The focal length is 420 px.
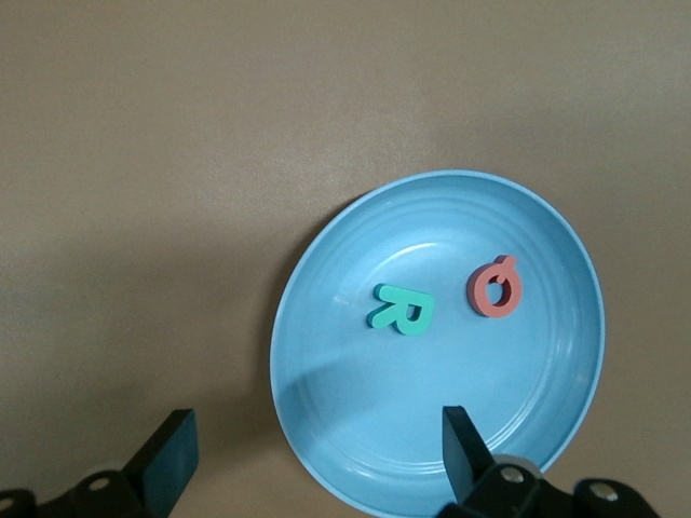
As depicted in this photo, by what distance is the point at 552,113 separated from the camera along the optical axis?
10.26 inches

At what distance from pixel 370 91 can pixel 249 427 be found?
20.1cm

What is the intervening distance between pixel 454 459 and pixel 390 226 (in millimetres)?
132

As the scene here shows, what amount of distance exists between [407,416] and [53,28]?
275 mm

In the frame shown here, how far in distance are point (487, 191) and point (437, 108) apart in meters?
0.058

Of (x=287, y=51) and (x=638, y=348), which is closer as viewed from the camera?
(x=287, y=51)

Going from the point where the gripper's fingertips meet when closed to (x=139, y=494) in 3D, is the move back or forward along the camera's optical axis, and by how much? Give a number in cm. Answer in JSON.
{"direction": "back", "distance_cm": 5.4}

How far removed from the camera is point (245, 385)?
0.231m

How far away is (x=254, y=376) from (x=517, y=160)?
0.204m

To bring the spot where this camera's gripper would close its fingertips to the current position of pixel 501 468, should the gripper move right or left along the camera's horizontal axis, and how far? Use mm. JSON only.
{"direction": "right", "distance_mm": 50}

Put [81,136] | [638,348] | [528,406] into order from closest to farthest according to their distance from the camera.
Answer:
[81,136], [528,406], [638,348]

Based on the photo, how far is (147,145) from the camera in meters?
0.212

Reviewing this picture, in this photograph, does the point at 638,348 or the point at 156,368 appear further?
the point at 638,348

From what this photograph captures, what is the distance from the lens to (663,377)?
11.57 inches

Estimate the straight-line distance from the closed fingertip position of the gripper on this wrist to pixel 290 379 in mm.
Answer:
58

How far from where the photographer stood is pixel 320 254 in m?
0.214

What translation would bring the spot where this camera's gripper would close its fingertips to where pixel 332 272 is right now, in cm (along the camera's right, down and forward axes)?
(0.2, -5.3, 6.3)

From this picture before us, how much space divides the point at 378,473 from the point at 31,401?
18.7 centimetres

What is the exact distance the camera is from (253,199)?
0.225 meters

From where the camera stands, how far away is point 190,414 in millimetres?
144

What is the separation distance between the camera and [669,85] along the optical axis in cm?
27.7

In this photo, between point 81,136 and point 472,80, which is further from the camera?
point 472,80

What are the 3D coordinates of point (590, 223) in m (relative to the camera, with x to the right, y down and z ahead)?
(0.159, -0.024, 0.272)

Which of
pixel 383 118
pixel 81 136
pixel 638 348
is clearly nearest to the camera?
pixel 81 136

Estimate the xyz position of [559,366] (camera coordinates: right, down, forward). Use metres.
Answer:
(0.132, 0.066, 0.259)

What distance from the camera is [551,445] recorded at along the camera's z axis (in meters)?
0.251

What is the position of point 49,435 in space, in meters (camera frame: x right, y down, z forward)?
(-0.153, 0.090, 0.212)
